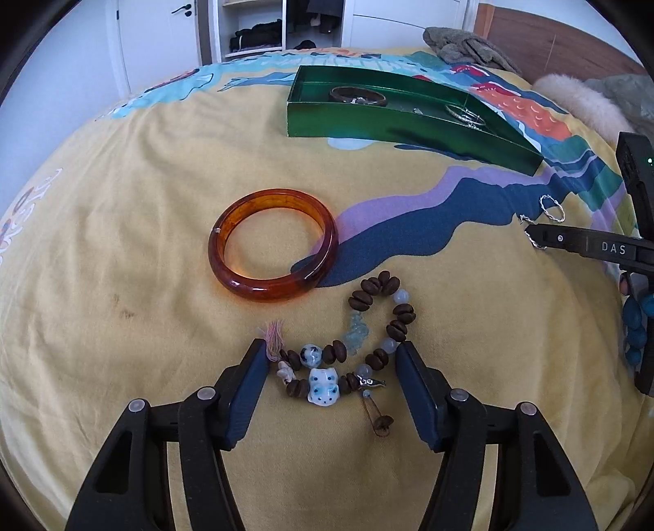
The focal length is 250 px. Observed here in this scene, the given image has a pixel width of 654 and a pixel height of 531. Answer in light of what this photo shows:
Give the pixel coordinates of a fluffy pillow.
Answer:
[581, 101]

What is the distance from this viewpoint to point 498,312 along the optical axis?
120 mm

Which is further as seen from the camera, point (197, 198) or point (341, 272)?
point (197, 198)

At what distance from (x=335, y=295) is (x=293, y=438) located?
0.233 ft

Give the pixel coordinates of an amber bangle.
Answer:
(273, 245)

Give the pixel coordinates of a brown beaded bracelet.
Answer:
(359, 339)

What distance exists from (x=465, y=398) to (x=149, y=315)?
150 millimetres

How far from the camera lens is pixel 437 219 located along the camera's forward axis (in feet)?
0.498

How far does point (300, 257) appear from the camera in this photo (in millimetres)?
136

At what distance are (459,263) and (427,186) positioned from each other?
68mm

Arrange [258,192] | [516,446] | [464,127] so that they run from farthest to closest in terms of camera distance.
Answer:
[464,127] > [258,192] > [516,446]

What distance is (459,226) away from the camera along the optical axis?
0.491 ft

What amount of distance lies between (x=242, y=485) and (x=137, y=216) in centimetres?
18.5

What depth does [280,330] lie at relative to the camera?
0.114m

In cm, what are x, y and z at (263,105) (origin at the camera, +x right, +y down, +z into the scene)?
(-8.4, -21.0, 24.5)

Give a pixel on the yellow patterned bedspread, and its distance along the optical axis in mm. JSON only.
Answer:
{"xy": [122, 204], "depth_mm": 149}

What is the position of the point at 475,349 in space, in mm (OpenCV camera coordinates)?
(72, 36, 109)

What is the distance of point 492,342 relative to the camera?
11.1cm

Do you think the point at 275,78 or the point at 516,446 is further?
the point at 275,78

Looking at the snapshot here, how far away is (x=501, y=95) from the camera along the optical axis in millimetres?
376

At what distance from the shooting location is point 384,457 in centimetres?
8.3
